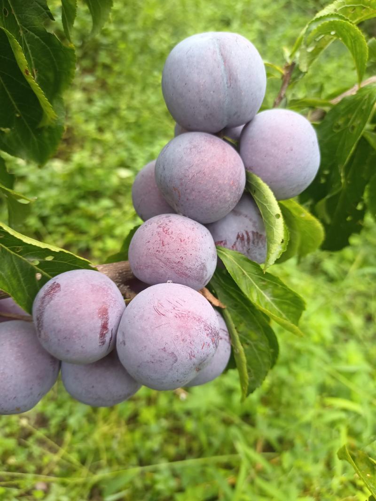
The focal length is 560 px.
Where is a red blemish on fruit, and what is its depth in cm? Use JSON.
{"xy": [45, 304], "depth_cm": 25.4}
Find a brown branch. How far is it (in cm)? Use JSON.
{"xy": [285, 82], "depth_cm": 32.4}
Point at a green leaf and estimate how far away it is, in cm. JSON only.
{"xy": [245, 333], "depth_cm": 30.4}
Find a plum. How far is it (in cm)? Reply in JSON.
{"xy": [167, 336], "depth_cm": 24.6}
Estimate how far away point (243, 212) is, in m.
0.295
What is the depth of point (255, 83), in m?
0.277
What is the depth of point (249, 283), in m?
0.286
